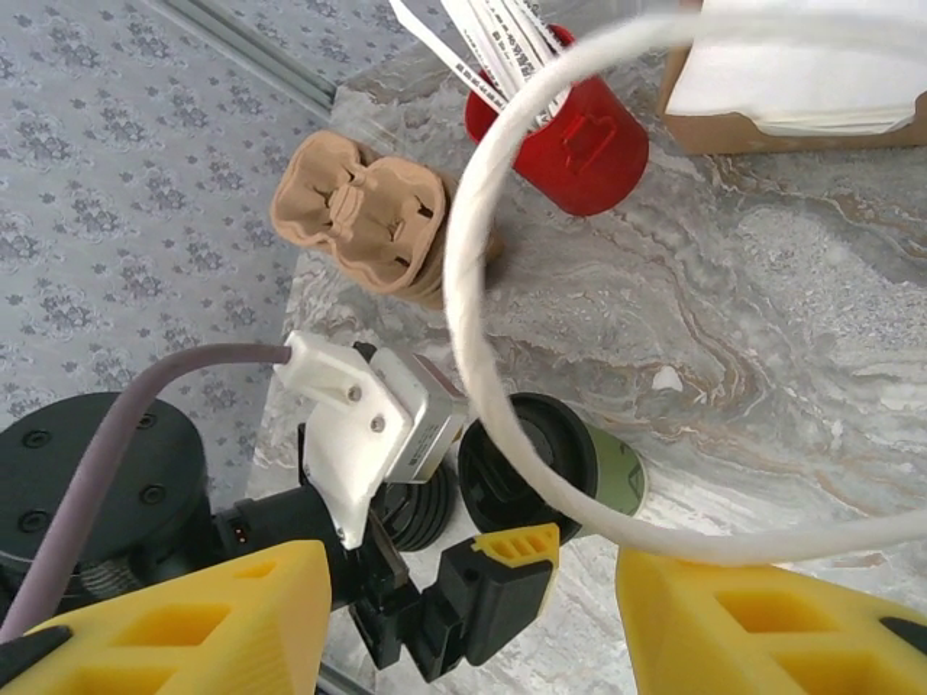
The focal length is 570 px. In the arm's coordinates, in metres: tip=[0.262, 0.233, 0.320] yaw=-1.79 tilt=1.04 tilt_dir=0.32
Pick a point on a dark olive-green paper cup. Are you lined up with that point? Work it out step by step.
Dark olive-green paper cup: at (620, 474)
Going straight down, the gripper lands at: (836, 566)
Gap right in the image ≈ -0.093 m
Gap up in the image ≈ 0.056 m
Image right, in the arm's axes = (cos(yaw), sin(yaw)) = (cos(-1.79), sin(-1.79)) = (-0.217, -0.976)
Image up, in the arm's axes = (-sin(yaw), cos(yaw)) = (0.976, -0.217)
Move = gap right × image right + gap up × image up = -0.093 × (-0.217, -0.976) + 0.056 × (0.976, -0.217) = (0.075, 0.079) m
Goal = tip + move = (0.262, 0.233) + (0.075, 0.079) = (0.337, 0.312) m
Distance to move = √(0.075² + 0.079²) = 0.109 m
Lined up (within 0.02 m)? 0.109 ≥ 0.02, so no
